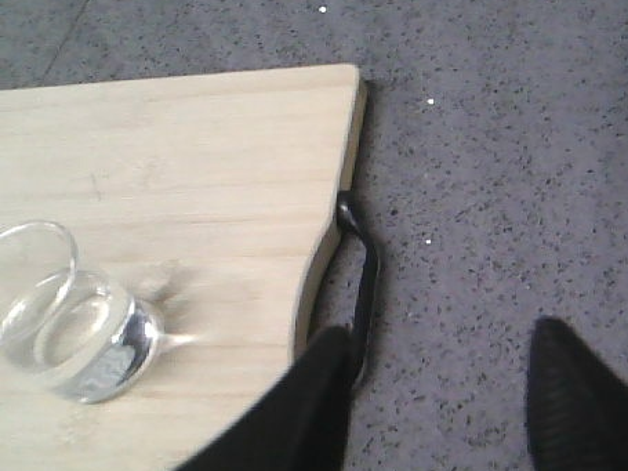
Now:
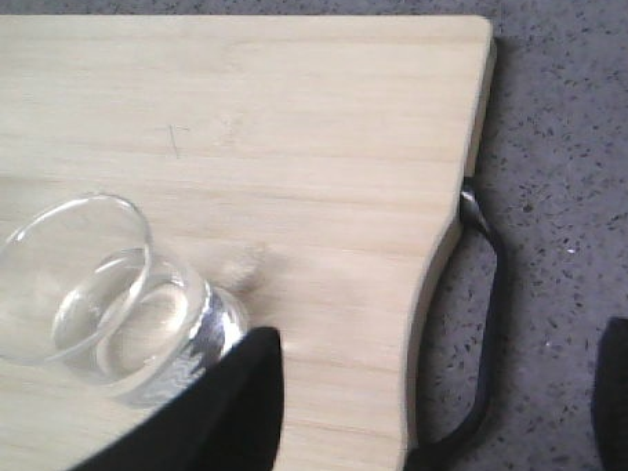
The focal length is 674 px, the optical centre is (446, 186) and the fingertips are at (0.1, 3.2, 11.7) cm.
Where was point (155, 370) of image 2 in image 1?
[87, 363]
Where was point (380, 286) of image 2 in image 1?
[271, 282]
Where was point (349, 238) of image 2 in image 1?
[246, 248]
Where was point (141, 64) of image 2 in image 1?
[65, 126]
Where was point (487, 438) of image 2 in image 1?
[364, 390]
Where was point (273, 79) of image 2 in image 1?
[180, 128]
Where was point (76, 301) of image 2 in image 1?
[23, 310]
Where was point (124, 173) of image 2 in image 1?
[55, 217]
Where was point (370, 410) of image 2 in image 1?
[265, 377]
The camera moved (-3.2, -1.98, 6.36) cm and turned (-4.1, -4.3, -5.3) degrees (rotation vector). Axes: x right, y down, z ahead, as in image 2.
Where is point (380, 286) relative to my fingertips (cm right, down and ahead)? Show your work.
Match in image 1: (271, 282)
Lens distortion: small
With the camera's turn undone = (271, 282) rotated by (4.1, 4.3, 5.3) degrees = (319, 218)
Parallax in y = 218 - 286 = -68 px
Pixels from centre = 218 - 186 = 32 px
Depth = (focal length * move down - pixels from centre * move ahead) / parallax = (674 * (-1.98) - 32 * 6.36) / (-68) = (-1334.52 - 203.52) / (-68) = -1538.04 / (-68) = 22.6 cm
Right of the camera = (x - centre x) * depth / focal length = (380 - 446) * 22.6 / 674 = -2.2 cm
Down from the camera = (y - centre y) * depth / focal length = (286 - 186) * 22.6 / 674 = 3.4 cm
Offset = (right, down, depth) - fingertips = (-2.2, 3.4, 22.6) - (0.1, 3.2, 11.7) = (-2.3, 0.2, 10.9) cm
Would the fingertips close on that exact spot? no
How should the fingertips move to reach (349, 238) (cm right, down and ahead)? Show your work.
Match in image 1: (246, 248)
Lens distortion: small
With the camera's turn undone = (246, 248) rotated by (4.1, 4.3, 5.3) degrees = (298, 183)
Parallax in y = 183 - 238 = -55 px
Pixels from centre = 183 - 186 = -3 px
Depth = (focal length * move down - pixels from centre * move ahead) / parallax = (674 * (-1.98) - (-3) * 6.36) / (-55) = (-1334.52 - (-19.08)) / (-55) = -1315.44 / (-55) = 23.9 cm
Right of the camera = (x - centre x) * depth / focal length = (349 - 446) * 23.9 / 674 = -3.4 cm
Down from the camera = (y - centre y) * depth / focal length = (238 - 186) * 23.9 / 674 = 1.8 cm
Offset = (right, down, depth) - fingertips = (-3.4, 1.8, 23.9) - (0.1, 3.2, 11.7) = (-3.5, -1.4, 12.2) cm
Would the fingertips close on that exact spot? no
